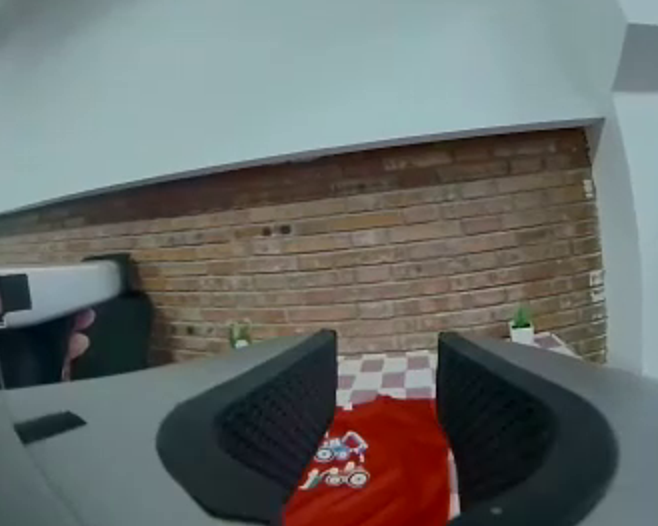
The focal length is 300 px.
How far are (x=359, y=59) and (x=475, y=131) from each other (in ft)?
1.365

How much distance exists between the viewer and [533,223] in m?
0.824

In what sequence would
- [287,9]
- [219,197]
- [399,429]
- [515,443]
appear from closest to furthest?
1. [515,443]
2. [399,429]
3. [287,9]
4. [219,197]

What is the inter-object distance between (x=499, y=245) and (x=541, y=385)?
0.936 meters

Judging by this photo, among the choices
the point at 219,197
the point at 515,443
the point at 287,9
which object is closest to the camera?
the point at 515,443

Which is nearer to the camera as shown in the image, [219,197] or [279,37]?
[279,37]

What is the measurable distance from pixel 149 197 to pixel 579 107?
1609 millimetres

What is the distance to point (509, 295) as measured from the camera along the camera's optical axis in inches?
34.64

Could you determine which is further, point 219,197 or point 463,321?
point 219,197

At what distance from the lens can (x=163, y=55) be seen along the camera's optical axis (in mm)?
957

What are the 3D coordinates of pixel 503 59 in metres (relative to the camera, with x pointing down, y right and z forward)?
(-0.583, 0.499, 0.649)

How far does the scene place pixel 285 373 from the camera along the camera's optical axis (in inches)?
3.68

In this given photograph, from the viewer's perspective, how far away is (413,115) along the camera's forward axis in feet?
2.464

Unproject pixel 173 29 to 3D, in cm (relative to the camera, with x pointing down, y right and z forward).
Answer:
(-86.4, -66.9, 93.3)

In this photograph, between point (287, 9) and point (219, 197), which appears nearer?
point (287, 9)

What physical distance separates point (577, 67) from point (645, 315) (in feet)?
2.577

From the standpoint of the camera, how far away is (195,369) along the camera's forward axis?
0.089m

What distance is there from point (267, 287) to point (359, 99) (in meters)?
0.700

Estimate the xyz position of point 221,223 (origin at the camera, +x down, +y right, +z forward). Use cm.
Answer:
(-13.6, -39.9, 111.4)

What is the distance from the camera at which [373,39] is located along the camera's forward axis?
2.442 ft

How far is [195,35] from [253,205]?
0.686m

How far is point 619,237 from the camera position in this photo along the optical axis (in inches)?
26.22

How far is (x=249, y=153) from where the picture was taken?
0.900 meters
